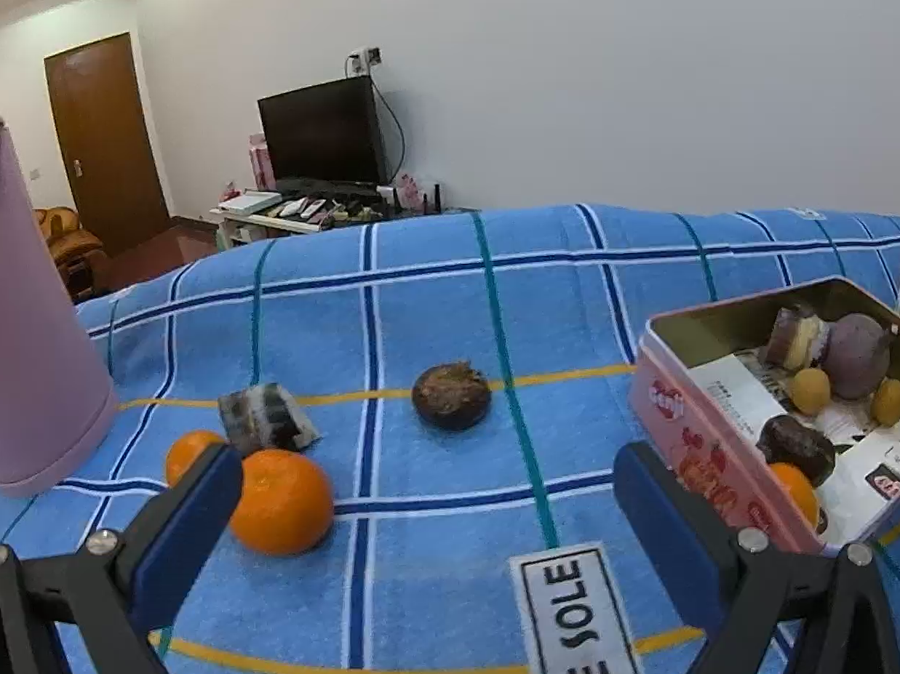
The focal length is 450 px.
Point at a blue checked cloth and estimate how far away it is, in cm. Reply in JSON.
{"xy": [380, 648], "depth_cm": 12.6}
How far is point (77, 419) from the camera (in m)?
0.219
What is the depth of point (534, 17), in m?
1.100
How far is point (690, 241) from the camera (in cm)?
27.5
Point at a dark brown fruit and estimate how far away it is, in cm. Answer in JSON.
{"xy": [449, 395], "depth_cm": 22.0}
